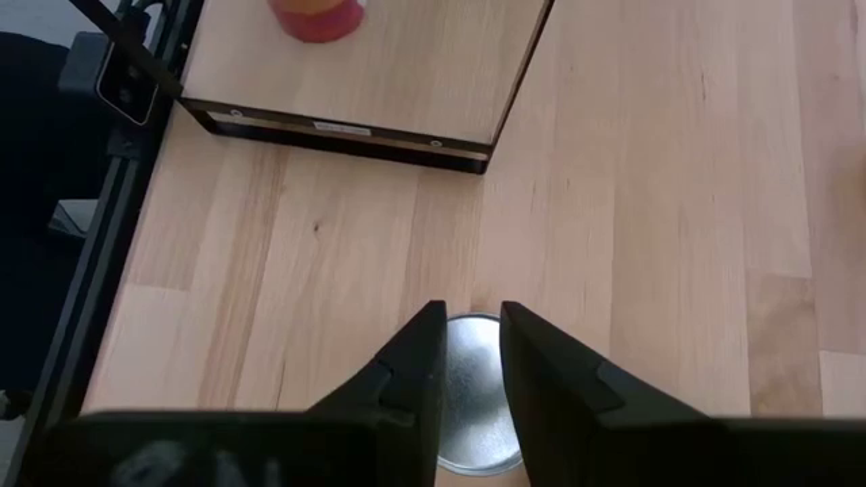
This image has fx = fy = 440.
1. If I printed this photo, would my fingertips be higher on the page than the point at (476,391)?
yes
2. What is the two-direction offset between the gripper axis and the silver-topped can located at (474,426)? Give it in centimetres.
right by 0.7 cm; down by 8.5 cm
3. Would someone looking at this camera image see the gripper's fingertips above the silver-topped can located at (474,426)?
yes
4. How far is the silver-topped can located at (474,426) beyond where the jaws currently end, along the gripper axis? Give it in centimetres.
5.5 cm
